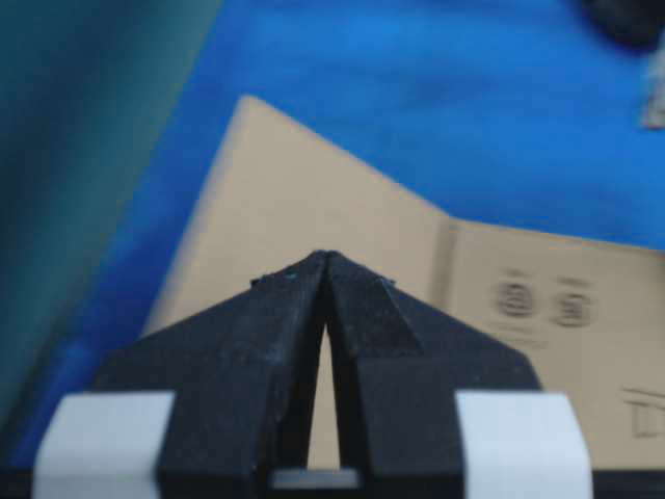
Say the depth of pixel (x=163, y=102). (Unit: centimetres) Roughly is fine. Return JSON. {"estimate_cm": 49}
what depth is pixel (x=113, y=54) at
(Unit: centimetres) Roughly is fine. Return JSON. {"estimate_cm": 46}
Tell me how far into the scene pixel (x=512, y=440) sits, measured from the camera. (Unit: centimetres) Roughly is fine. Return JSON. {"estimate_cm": 7}
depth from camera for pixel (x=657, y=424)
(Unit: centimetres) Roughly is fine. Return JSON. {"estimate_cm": 24}
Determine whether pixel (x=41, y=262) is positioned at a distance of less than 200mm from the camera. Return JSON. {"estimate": false}
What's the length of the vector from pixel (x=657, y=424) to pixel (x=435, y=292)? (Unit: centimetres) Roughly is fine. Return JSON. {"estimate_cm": 10}
